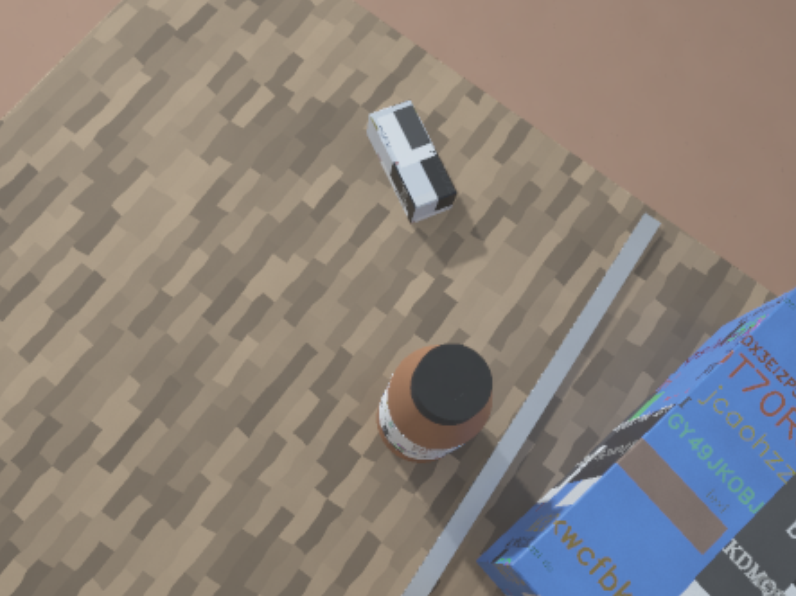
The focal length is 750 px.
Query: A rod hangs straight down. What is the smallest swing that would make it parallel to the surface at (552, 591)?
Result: 89°
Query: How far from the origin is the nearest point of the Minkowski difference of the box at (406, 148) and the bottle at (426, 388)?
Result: 3.2 in
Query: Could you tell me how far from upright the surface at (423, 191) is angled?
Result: 90°
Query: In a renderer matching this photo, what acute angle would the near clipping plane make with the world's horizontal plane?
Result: 20°
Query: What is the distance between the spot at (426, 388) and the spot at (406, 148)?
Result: 6.1 in
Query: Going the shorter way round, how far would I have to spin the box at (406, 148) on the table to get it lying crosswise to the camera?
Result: 65°
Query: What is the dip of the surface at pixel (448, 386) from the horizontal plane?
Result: 0°
